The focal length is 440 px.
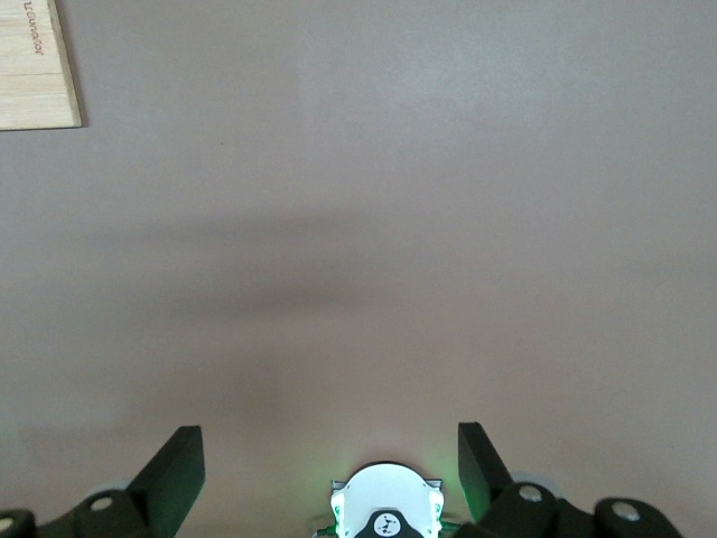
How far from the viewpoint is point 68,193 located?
1.957ft

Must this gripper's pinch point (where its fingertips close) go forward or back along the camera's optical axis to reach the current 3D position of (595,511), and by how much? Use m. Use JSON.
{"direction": "back", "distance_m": 0.064}

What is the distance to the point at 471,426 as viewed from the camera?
142mm

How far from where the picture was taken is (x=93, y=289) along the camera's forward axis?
63.8cm

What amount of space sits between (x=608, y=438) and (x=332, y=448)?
0.445 m

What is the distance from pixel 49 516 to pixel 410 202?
2.755 ft

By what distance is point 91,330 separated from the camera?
65.7 centimetres

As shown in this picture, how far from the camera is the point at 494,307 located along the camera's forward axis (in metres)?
0.628

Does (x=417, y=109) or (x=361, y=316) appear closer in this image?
(x=417, y=109)

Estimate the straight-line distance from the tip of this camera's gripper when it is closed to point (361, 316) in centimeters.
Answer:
47.5

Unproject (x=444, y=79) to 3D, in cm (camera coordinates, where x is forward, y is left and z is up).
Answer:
(53.9, -10.4, 24.0)

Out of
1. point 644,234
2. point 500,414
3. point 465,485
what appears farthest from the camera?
point 500,414

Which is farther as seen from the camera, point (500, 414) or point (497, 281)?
point (500, 414)

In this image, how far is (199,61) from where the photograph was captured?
54.2 cm

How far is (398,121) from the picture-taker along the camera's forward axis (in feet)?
1.826

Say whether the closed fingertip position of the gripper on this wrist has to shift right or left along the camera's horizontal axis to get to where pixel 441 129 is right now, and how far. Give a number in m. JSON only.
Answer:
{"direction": "right", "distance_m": 0.115}

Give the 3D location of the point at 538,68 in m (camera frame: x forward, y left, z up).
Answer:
(0.533, -0.219, 0.250)

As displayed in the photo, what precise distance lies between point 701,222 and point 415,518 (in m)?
0.584

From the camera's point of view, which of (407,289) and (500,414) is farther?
(500,414)

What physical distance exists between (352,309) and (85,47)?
48.4cm

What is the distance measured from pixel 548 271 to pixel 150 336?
596mm

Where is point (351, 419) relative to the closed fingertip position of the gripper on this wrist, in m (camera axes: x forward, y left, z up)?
(0.527, 0.005, -0.178)

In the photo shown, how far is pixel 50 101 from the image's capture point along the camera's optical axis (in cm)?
54.7

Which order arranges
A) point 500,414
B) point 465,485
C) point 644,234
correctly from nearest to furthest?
point 465,485 < point 644,234 < point 500,414

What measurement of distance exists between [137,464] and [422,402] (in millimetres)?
497

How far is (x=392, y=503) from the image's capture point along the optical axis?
65.2 centimetres

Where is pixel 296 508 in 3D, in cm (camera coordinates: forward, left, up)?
(75.0, 11.3, -41.3)
